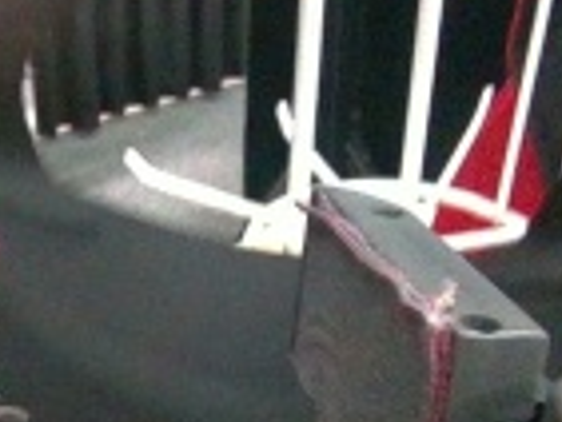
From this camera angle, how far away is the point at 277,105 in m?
1.777

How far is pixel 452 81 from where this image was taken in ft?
5.707

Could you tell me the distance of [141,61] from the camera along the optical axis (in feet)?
8.965

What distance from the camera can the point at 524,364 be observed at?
8.1cm

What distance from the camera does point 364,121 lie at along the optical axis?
182.1 cm

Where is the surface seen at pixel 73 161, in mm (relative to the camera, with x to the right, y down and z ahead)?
(-590, -144, 2431)

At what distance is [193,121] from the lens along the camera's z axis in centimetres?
276.6

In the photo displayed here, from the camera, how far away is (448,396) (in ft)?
0.265

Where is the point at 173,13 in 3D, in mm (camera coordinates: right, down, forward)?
(-345, -627, 2770)

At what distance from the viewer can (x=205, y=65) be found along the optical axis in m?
2.941

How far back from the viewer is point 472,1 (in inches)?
65.19

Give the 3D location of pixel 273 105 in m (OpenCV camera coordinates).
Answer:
(-0.024, -0.209, 1.775)
